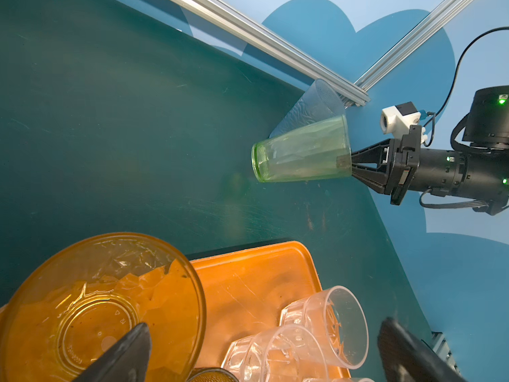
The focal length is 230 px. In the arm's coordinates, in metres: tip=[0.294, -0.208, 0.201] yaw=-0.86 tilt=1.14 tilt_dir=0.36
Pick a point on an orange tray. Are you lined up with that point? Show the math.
Orange tray: at (256, 279)
Where the gripper would land if lowered vertically: (145, 345)
Error right in the picture: about 0.128 m
Error up in the picture: about 0.076 m
Picture right, in the arm's axes = (cos(yaw), sin(yaw)) = (cos(-0.86), sin(-0.86)) = (0.652, -0.758)
Picture up, in the arm's axes = (-sin(yaw), cos(yaw)) = (0.758, 0.652)
Move = error right * picture right + error up * picture up = 0.128 * (0.652, -0.758) + 0.076 * (0.758, 0.652) = (0.141, -0.047) m
Target = tip + move = (0.294, -0.208) + (0.141, -0.047) = (0.435, -0.255) m
Length of the move = sqrt(0.141^2 + (-0.047)^2) = 0.149 m
Lined up (within 0.02 m)? 0.149 >= 0.02, so no
